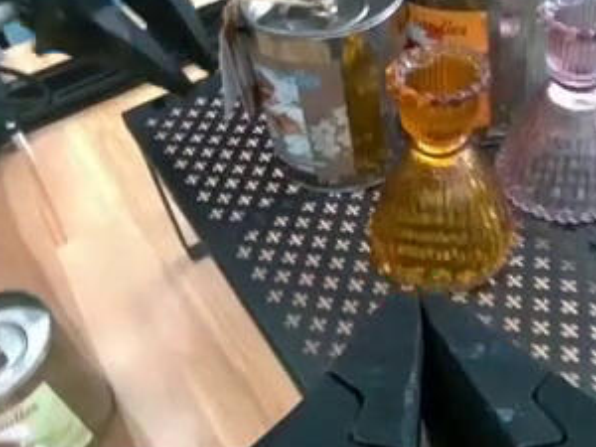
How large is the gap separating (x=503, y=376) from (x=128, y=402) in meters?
0.382

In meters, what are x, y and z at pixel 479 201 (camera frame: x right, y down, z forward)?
(0.072, -0.009, 0.249)

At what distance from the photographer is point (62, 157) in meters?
0.607

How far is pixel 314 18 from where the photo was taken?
0.272 meters

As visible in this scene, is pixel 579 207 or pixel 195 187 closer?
pixel 579 207

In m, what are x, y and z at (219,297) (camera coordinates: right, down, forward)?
(-0.054, 0.051, 0.463)

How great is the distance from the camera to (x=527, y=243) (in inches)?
10.98

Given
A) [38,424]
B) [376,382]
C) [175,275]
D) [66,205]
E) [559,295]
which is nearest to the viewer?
[376,382]

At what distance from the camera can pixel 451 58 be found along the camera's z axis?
0.755 feet

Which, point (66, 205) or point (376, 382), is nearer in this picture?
point (376, 382)

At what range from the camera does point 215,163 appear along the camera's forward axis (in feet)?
1.153

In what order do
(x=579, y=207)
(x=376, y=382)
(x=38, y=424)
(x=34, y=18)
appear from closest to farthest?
1. (x=376, y=382)
2. (x=579, y=207)
3. (x=34, y=18)
4. (x=38, y=424)

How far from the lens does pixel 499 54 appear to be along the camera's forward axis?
0.940ft

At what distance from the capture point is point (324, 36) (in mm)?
260

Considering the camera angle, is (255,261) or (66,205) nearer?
(255,261)

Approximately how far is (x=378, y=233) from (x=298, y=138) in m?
0.062

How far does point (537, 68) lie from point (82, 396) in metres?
0.305

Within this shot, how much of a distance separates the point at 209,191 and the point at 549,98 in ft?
0.566

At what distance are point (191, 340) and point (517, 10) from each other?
29.3 centimetres

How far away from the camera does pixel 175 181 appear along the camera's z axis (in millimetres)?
348

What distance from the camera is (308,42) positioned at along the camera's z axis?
0.262 metres

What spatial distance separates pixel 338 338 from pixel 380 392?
19.5 cm

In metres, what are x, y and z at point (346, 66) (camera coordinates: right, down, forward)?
(0.021, -0.066, 0.270)
